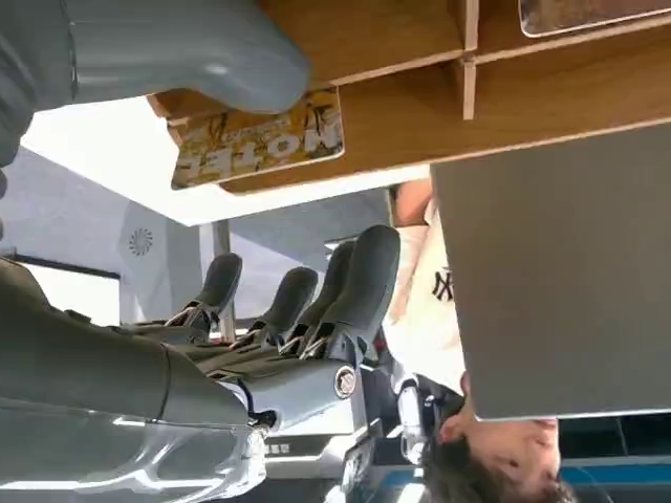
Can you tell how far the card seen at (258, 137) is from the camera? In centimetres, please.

Looks like 14.0cm.

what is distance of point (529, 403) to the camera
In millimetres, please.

Depth: 245mm.

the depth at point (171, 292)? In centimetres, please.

Its depth is about 140.8cm.

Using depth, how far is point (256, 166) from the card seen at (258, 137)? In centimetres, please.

Around 1.2cm, point to point.

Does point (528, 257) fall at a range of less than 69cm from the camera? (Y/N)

Y

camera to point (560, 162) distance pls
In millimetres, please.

Roughly 301mm.

